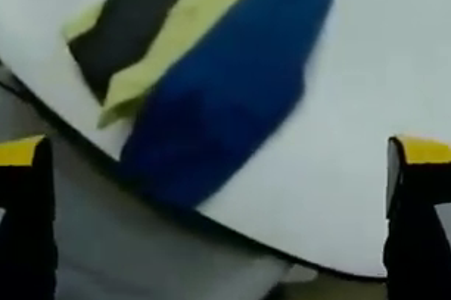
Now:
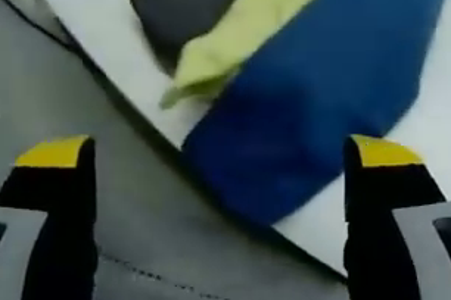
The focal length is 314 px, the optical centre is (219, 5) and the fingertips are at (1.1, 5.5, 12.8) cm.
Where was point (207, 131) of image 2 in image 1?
[137, 142]
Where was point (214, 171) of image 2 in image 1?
[146, 172]
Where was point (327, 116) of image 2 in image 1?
[228, 117]
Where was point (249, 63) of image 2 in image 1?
[160, 85]
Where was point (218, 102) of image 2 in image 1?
[141, 117]
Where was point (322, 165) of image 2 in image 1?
[230, 155]
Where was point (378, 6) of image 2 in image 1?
[263, 29]
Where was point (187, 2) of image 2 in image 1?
[115, 46]
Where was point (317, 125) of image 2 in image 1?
[221, 125]
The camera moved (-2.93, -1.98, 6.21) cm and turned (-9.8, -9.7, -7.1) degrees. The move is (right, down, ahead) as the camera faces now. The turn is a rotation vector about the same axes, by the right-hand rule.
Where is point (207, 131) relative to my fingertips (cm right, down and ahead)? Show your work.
Match in image 1: (137, 142)
Lens distortion: too large to triangulate
Depth by eye ≈ 19.1 cm
Right of the camera ≈ -0.7 cm
Down from the camera ≈ 8.1 cm
Offset = (right, down, depth) - fingertips = (-0.7, 8.1, 19.1) - (1.1, 5.5, 12.8) = (-1.8, 2.6, 6.3) cm
Between the fingers? no
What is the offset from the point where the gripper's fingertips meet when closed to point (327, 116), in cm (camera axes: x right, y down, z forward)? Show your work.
Match in image 1: (228, 117)
Lens distortion: too large to triangulate
Depth by eye ≈ 16.9 cm
Right of the camera ≈ 6.4 cm
Down from the camera ≈ 6.6 cm
Offset = (right, down, depth) - fingertips = (6.4, 6.6, 16.9) - (1.1, 5.5, 12.8) = (5.3, 1.1, 4.1) cm
Between the fingers? no
